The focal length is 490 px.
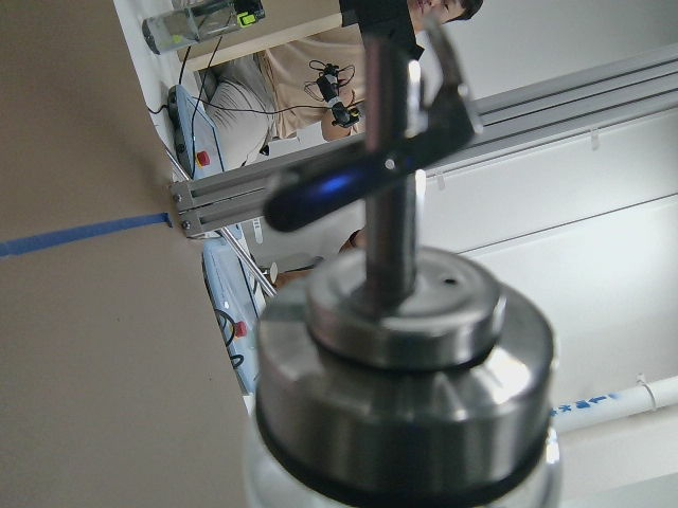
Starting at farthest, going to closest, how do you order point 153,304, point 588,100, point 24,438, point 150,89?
1. point 150,89
2. point 588,100
3. point 153,304
4. point 24,438

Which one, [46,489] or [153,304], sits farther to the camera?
[153,304]

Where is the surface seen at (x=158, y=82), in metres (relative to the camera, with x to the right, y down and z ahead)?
(-0.356, -0.334, 0.960)

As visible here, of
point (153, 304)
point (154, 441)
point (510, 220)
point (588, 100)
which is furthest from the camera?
point (510, 220)

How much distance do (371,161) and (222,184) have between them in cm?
43.8

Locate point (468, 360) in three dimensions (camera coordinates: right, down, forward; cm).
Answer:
(3.9, 3.3, 15.0)

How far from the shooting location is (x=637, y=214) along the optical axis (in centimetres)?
250.4

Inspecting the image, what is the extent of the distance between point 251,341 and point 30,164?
0.70 metres

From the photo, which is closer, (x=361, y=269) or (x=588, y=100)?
(x=361, y=269)

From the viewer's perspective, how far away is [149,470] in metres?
0.38

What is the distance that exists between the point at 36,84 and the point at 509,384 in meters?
0.40

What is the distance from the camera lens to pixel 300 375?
5.99 inches

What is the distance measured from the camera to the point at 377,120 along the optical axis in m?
0.15

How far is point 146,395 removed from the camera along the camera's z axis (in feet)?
1.34

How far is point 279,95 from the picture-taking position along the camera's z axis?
5.184 ft

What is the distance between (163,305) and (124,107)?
0.22 meters

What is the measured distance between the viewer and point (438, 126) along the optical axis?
0.15 meters

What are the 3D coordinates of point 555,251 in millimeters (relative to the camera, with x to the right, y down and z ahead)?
(1114, -5, 2536)

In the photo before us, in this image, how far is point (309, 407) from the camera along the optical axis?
0.15 meters

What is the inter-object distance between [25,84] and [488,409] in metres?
0.39

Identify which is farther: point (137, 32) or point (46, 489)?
point (137, 32)

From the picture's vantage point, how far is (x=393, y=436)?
13.7cm

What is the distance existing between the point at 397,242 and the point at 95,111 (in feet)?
1.33
